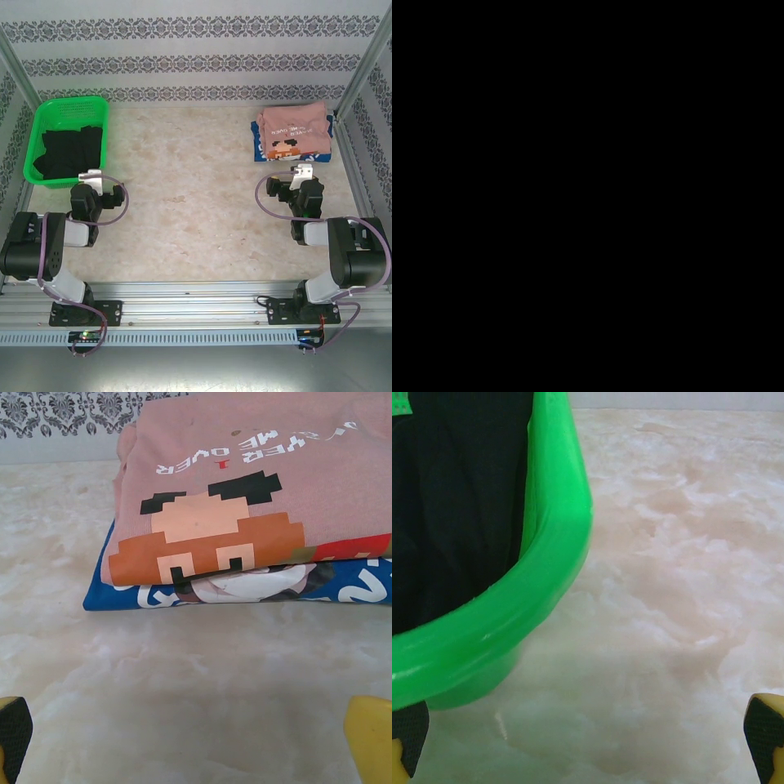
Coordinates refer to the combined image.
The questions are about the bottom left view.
left/right + up/down from the tool axis to the folded pink shirt @ x=276, y=474
A rough figure will do.
5 cm to the right and 5 cm up in the tool frame.
How deep is the folded pink shirt @ x=276, y=474 relative to the fingertips, in the gripper's pointing direction? A rough figure will do.
About 13 cm.
